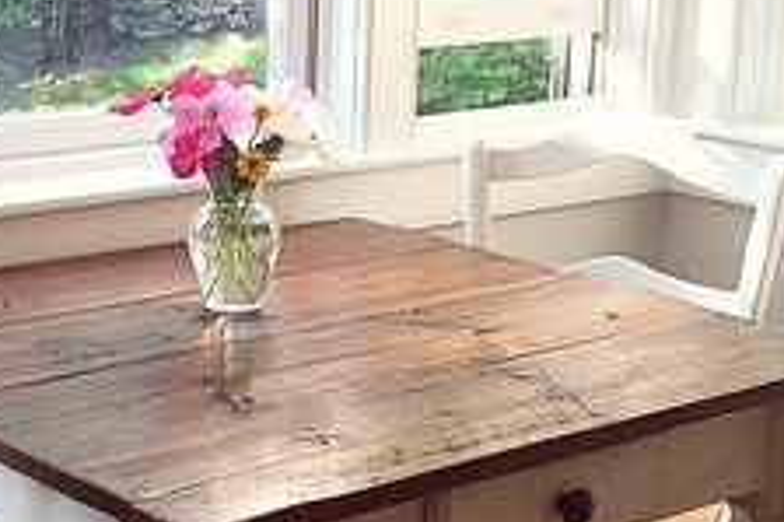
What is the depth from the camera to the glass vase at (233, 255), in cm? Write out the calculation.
Edges: (241, 198), (241, 315)
Physical span parallel to the image plane ≈ 14.2 cm
Span in pixels = 315 - 198 = 117 px
Focal length ≈ 2070 px
Distance = focal length * physical span / span in pixels = 2070 * 14.2 / 117 = 251.2 cm
